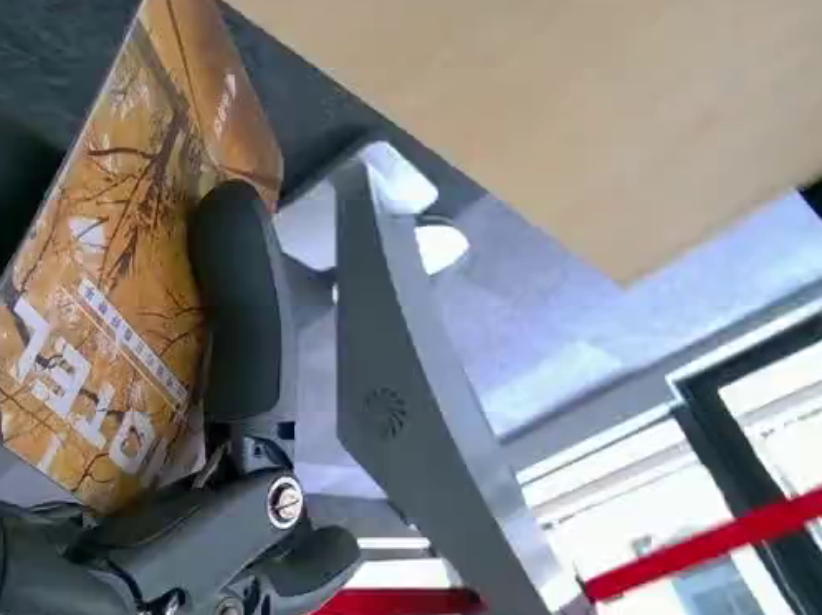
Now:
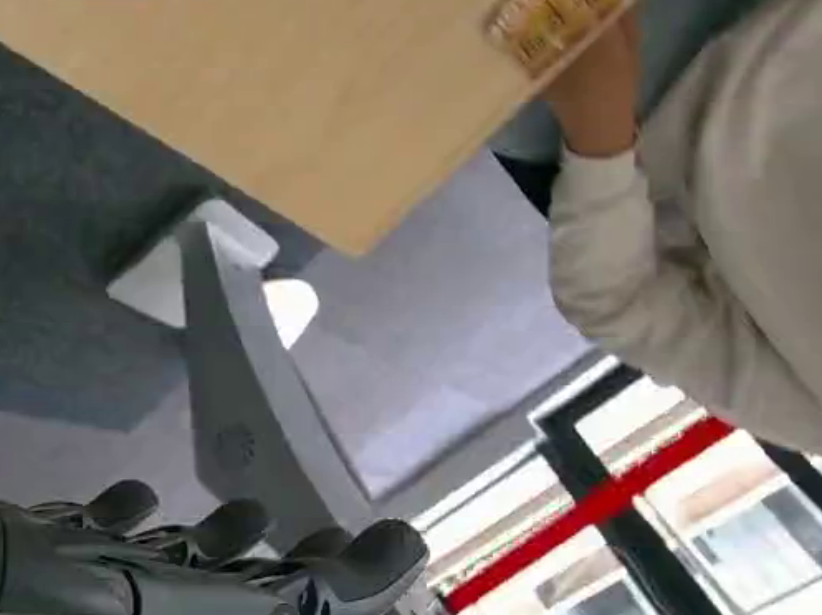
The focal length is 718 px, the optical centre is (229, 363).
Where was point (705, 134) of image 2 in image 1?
out of view
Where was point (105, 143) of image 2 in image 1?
[272, 75]
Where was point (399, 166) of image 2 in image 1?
[723, 200]
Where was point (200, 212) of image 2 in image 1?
[363, 154]
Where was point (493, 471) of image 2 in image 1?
[621, 428]
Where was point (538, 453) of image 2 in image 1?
[671, 415]
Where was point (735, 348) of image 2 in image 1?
out of view
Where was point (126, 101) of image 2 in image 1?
[459, 147]
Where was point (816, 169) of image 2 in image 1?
out of view
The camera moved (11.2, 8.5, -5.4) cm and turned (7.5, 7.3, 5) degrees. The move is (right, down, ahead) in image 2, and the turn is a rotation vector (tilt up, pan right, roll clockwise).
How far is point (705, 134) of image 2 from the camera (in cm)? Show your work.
Same point in image 1: out of view, so can't triangulate
Estimated depth ≈ 71.3 cm
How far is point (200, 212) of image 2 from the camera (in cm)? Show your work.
Same point in image 1: (363, 154)
Lens distortion: small
Without the rotation = (363, 154) rotated by (-7.5, -7.3, -5) degrees = (254, 248)
Shift in x = 254 − 200 = 54 px
Pixels from centre = 254 − 229 = 25 px
Depth = (focal length × move right − pixels from centre × move ahead) ÷ shift = (718 × 11.2 − 25 × (-5.4)) ÷ 54 = (8041.6 − (-135)) ÷ 54 = 8176.6 ÷ 54 = 151.4 cm
